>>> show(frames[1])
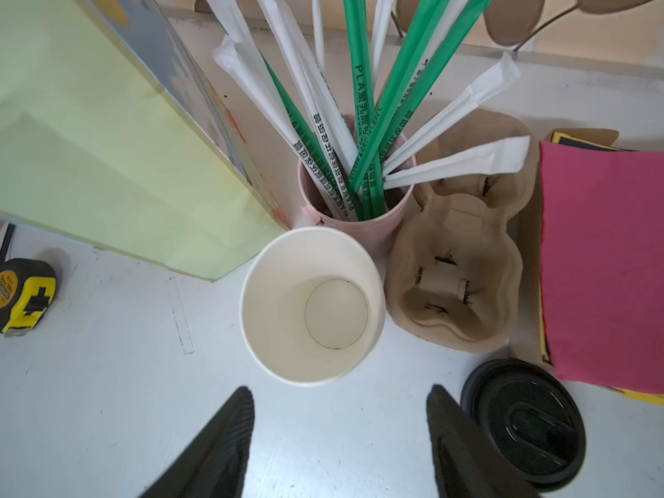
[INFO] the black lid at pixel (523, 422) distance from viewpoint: 22.7 cm.
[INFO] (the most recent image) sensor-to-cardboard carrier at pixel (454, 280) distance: 26.6 cm.
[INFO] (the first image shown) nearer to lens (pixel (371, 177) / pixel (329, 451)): Pixel (371, 177).
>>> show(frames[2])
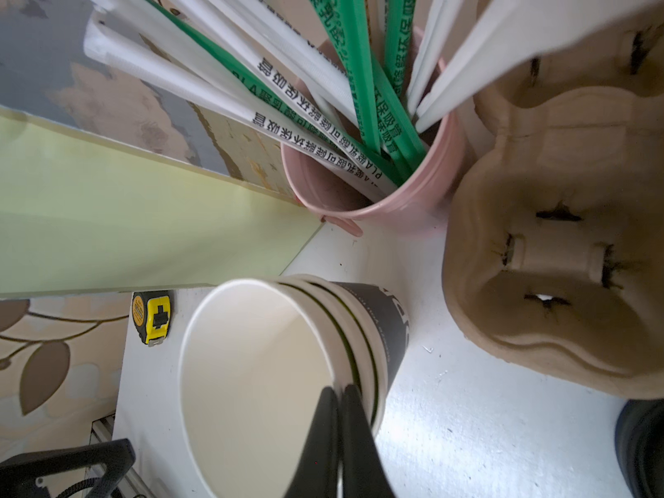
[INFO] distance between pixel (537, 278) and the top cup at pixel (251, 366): 17.1 cm.
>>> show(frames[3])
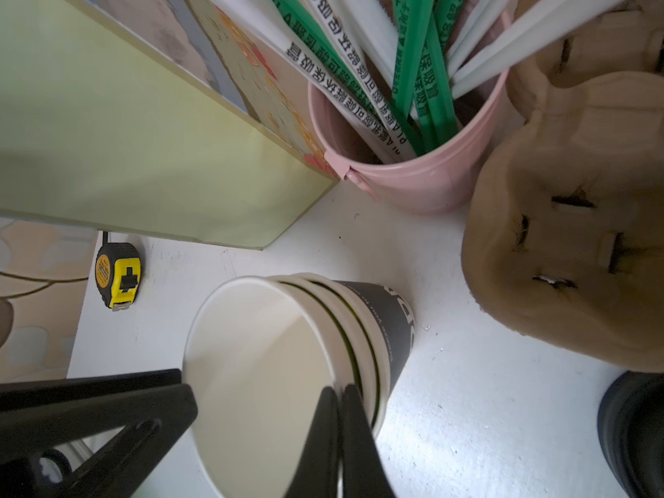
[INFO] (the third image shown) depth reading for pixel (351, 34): 14.0 cm.
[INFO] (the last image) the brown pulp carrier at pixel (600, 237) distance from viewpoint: 15.4 cm.
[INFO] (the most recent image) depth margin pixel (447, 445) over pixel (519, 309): 7.1 cm.
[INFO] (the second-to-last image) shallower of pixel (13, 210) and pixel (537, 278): Pixel (13, 210).
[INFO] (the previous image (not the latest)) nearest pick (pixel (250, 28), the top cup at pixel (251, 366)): Pixel (250, 28).
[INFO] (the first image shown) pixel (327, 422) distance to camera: 27.8 cm.
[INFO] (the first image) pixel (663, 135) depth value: 29.8 cm.
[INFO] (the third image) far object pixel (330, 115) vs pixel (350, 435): Pixel (330, 115).
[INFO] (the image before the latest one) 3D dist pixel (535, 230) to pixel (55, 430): 76.5 cm.
